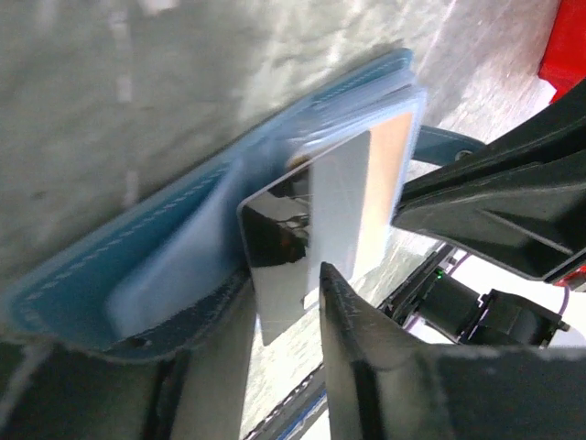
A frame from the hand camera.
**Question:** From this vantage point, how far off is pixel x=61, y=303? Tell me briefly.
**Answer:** Along the camera's viewing axis, pixel x=61, y=303 is 0.093 meters out.

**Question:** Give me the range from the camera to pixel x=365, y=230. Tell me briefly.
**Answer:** Pixel x=365, y=230 has a depth from the camera of 0.168 meters.

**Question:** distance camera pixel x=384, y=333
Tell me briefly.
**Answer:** The distance between the lens and pixel x=384, y=333 is 0.081 meters.

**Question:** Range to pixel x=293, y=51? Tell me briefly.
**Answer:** The depth at pixel x=293, y=51 is 0.115 meters.

